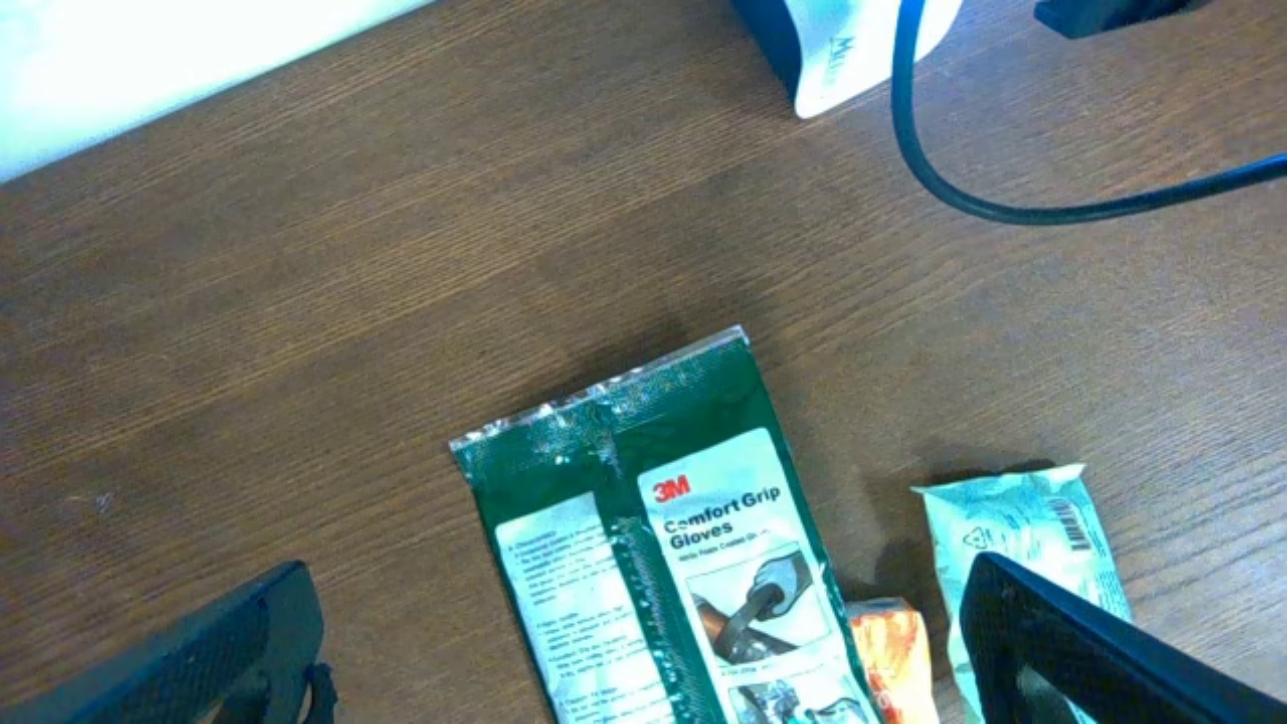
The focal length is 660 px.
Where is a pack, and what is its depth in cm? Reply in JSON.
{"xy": [668, 576], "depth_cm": 27.2}
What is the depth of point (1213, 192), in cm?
31.9
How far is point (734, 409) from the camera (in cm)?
27.7
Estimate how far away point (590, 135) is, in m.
0.328
